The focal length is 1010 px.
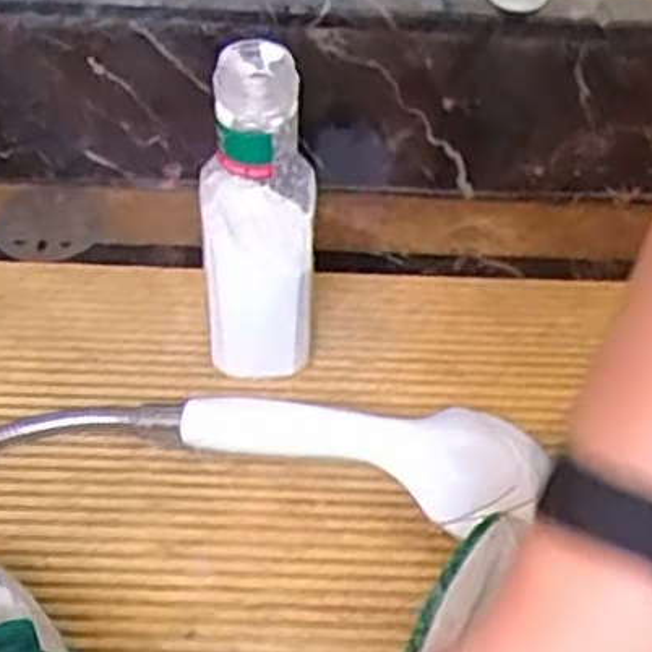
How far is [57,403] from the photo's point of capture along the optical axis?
57.6cm

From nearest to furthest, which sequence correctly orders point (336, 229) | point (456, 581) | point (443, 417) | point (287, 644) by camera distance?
1. point (456, 581)
2. point (287, 644)
3. point (443, 417)
4. point (336, 229)

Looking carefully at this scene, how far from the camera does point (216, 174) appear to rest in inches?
20.65

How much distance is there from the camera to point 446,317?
0.65 metres

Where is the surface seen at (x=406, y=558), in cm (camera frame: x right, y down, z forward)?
(4.2, 12.0, 52.4)

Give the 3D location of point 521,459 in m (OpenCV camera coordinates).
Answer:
(0.106, 0.072, 0.547)

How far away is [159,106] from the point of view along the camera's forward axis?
2.256ft

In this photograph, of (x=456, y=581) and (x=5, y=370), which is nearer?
(x=456, y=581)

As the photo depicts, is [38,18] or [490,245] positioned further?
[490,245]

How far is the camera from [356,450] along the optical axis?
547 mm

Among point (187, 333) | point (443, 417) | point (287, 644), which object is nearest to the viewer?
point (287, 644)

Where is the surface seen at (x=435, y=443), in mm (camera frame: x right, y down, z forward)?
(60, 64, 550)

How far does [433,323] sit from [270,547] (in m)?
0.19

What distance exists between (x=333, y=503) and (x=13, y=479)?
17.2 cm

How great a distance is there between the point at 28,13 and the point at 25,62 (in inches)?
1.44

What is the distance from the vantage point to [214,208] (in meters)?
0.51

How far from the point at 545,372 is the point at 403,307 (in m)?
0.10

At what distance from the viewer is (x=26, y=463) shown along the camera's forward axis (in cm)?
54.8

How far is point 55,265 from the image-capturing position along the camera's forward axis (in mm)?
654

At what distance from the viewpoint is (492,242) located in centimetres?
72.5

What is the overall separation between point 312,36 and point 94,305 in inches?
8.72

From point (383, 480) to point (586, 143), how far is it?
295mm
